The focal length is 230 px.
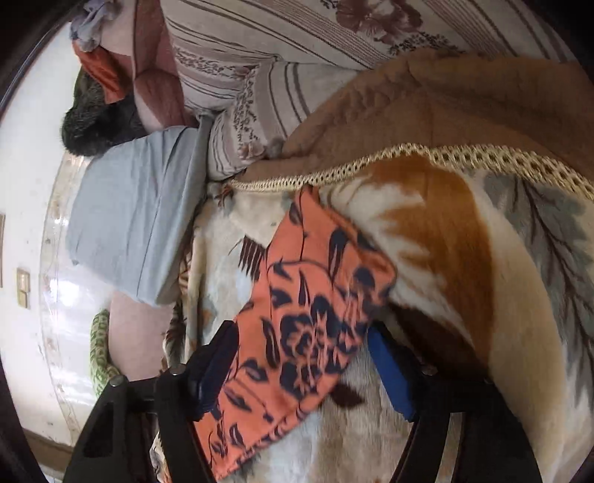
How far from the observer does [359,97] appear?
131 millimetres

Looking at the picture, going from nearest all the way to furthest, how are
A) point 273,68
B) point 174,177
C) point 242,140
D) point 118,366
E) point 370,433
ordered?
point 370,433 → point 273,68 → point 242,140 → point 174,177 → point 118,366

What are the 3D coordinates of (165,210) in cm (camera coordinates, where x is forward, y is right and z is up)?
(33.3, -23.0, 8.8)

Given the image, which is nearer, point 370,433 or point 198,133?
point 370,433

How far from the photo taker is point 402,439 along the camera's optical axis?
0.086 m

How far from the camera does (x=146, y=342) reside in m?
0.487

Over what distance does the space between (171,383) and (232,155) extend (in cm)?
30.8

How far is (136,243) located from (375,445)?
44.2cm

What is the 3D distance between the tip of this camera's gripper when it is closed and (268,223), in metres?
0.130

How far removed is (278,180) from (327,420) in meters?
0.224

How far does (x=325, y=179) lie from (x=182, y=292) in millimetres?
360

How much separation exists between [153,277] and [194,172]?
19.4 cm

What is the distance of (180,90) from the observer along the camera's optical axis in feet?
1.168

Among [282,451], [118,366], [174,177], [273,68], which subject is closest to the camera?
[282,451]

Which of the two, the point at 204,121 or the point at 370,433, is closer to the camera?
the point at 370,433

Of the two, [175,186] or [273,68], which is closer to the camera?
[273,68]

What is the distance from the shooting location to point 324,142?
178 millimetres

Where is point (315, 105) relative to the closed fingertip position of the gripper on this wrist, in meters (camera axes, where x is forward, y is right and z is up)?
(0.033, 0.011, 0.171)

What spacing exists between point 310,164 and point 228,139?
0.542ft

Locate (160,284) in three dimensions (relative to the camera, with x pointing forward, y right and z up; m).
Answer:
(0.341, -0.243, -0.039)

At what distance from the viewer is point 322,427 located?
125 mm

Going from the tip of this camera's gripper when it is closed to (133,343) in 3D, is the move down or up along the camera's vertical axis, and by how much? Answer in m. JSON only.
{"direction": "down", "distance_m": 0.187}

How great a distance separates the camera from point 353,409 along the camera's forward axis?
4.49 inches

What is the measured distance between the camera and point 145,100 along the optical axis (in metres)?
0.339

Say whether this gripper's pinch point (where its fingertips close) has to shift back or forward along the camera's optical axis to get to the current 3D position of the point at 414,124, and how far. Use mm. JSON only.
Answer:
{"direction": "back", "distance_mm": 26}

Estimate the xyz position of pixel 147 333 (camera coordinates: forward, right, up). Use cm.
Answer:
(48.6, -40.6, -18.8)

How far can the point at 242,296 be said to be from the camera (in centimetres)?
24.8
